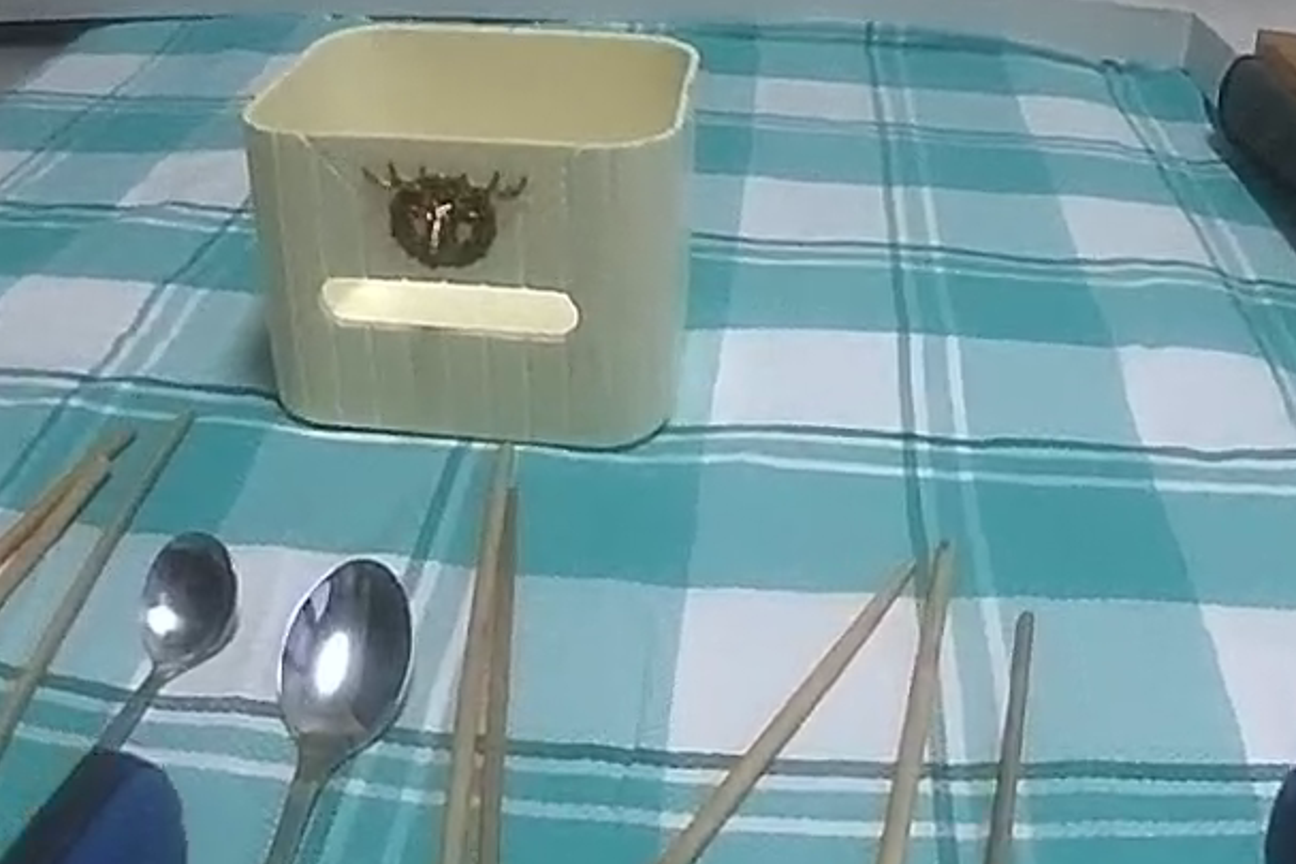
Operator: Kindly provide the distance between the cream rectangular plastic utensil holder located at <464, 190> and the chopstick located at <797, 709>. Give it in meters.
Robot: approx 0.206 m
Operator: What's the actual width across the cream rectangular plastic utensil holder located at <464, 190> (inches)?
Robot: Around 6.2 in, I'd say.
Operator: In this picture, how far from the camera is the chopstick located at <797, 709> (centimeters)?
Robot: I'd say 38.6 cm.
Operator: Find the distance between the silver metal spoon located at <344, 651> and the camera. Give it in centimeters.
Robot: About 36.7 cm.
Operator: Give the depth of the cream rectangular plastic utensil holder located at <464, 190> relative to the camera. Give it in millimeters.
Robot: Estimated at 444 mm.
